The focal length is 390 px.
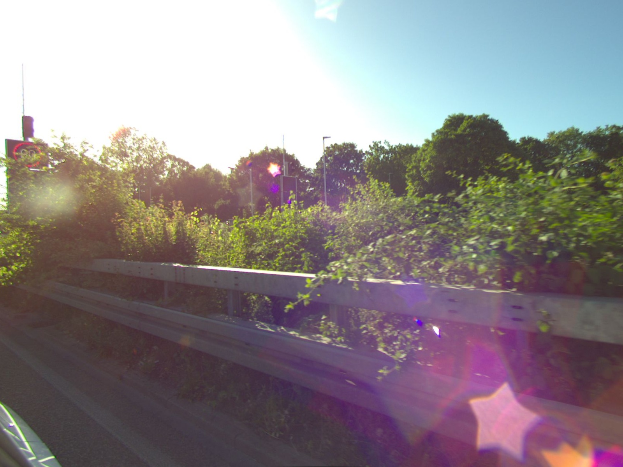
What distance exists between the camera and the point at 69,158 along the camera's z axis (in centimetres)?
722

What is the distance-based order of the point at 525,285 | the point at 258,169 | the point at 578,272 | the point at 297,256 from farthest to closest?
the point at 258,169
the point at 297,256
the point at 525,285
the point at 578,272

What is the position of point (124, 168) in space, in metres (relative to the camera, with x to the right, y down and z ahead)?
(-3.91, -1.33, 8.24)

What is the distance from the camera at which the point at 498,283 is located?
2.28m

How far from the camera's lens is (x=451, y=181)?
132 ft

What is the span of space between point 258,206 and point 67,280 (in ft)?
213

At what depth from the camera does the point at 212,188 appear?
73550 millimetres

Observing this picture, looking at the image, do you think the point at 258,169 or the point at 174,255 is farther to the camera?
the point at 258,169

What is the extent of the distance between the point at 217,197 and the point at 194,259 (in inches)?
2754

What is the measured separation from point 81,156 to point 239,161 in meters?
67.1

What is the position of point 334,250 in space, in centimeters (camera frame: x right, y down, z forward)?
(29, 21, 492)

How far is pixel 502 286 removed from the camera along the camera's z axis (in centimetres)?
224

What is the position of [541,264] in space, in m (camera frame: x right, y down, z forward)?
(1.21, 0.16, 2.02)

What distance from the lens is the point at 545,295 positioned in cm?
186

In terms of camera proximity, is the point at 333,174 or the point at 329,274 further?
the point at 333,174

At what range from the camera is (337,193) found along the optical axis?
75.1 m

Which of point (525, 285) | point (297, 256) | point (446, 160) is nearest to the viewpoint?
point (525, 285)

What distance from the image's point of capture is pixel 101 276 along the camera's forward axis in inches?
249

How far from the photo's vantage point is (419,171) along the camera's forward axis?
43.8 meters

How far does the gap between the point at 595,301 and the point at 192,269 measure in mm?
4595

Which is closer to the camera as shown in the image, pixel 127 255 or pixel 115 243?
pixel 127 255

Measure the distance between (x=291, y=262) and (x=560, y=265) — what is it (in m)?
3.33

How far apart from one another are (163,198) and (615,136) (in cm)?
9302
